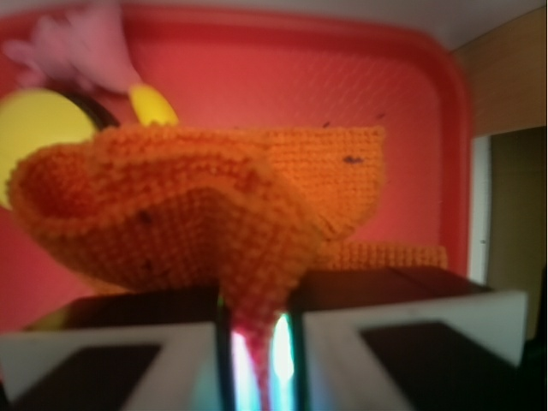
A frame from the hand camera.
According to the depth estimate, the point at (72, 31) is one hundred fifty-three millimetres from the camera.
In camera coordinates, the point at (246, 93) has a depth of one hundred ninety-eight millimetres.
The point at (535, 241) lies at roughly two hundred four millimetres from the camera.
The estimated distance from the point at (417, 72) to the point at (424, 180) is eighty-eight millimetres.
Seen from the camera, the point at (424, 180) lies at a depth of two hundred twenty-eight millimetres.
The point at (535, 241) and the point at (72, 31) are three hundred sixty millimetres apart.
